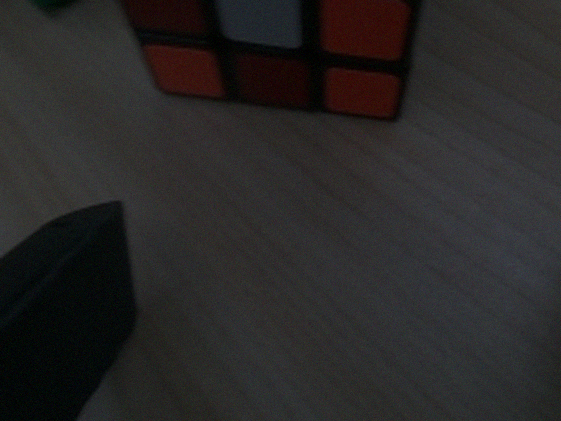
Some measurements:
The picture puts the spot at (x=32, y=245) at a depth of 7.2 cm.
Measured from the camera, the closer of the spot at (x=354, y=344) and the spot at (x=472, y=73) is the spot at (x=354, y=344).
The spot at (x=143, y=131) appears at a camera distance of 11.8 cm.
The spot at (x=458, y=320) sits 9.6 cm from the camera.
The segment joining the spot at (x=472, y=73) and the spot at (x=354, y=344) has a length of 6.9 cm.
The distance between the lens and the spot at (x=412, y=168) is 11.0 cm.
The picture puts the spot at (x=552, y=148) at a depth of 11.0 cm.
